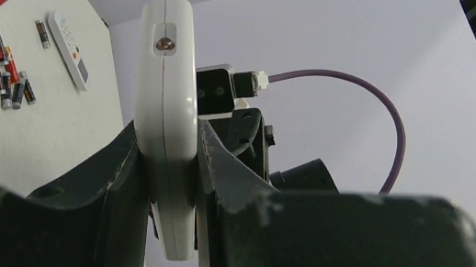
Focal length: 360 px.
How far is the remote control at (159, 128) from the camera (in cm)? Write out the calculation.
Physical size ~ 1.7 cm
Edge pixels: (135, 128), (197, 128)
Apparent size = 197 - 135 = 62 px
Depth = focal length * physical size / apparent size = 360 * 1.7 / 62 = 9.9 cm
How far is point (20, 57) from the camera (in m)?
0.460
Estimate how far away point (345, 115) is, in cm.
84.8
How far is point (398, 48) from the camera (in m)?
0.883
